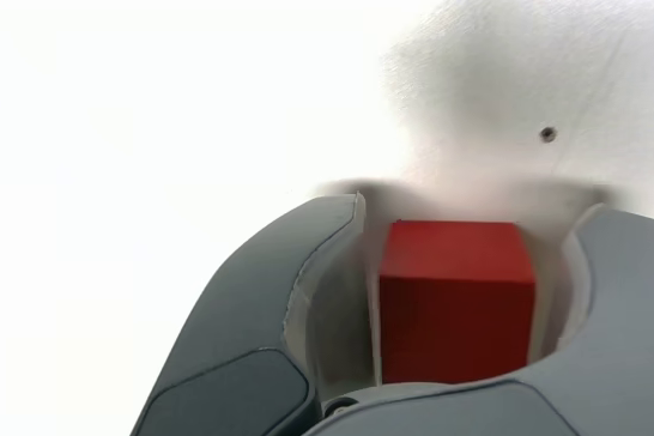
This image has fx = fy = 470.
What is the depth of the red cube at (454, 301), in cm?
12.2
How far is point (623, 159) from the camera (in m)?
0.139
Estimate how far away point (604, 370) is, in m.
0.063
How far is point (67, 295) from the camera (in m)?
0.193
